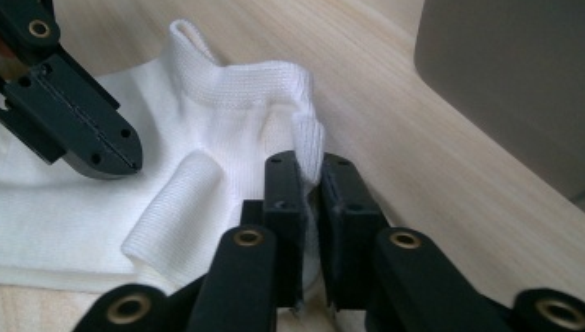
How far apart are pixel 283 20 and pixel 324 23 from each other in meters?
0.018

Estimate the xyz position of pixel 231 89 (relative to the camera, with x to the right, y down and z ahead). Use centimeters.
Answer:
(-1.7, -2.1, 9.8)

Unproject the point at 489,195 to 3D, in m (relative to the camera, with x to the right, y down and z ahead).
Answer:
(0.060, 0.009, 0.113)

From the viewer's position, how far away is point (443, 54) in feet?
0.378

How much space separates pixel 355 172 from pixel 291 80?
3.0 centimetres

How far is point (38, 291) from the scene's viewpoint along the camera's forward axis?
0.348 feet

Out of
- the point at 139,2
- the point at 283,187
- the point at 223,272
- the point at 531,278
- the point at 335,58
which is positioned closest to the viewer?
the point at 223,272

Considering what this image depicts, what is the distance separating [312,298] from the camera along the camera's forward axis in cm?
9.4

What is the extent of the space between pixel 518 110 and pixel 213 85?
0.285 ft

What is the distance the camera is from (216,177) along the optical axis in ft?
0.323

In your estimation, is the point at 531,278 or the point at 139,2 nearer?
the point at 531,278

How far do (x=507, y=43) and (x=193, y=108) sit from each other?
0.086 meters

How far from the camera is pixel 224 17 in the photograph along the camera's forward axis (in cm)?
16.0

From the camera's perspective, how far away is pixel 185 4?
16.7cm

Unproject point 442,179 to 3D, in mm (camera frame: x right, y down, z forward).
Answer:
(47, 4, 116)

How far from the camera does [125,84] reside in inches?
5.06

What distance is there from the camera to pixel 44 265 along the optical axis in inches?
3.59

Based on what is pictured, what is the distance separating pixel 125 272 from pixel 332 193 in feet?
0.189

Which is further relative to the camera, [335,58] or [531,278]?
[335,58]

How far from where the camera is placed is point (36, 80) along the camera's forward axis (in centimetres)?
9.2

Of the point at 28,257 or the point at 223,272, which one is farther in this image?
the point at 28,257

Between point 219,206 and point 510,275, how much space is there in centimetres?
8.3

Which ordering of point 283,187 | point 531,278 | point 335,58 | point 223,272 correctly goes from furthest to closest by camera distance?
point 335,58
point 531,278
point 283,187
point 223,272
